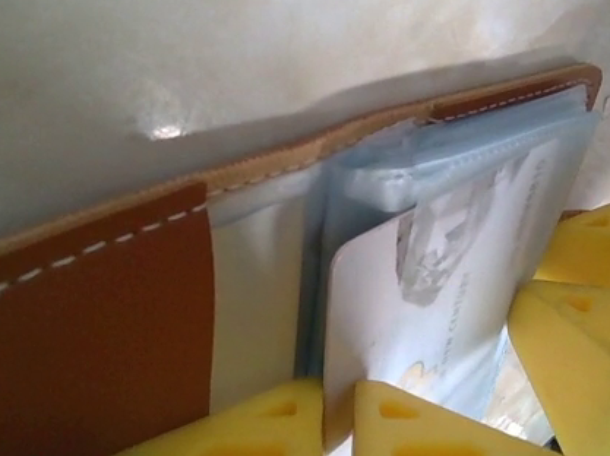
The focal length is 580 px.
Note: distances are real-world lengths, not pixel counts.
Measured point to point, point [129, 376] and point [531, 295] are 3.4 in apart.
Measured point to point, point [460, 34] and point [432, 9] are 0.4 in apart.
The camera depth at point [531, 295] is 4.7 in.
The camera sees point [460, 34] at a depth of 3.5 in.
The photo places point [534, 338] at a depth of 4.7 in.
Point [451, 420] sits 3.0 in from the camera.
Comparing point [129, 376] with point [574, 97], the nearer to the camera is point [129, 376].
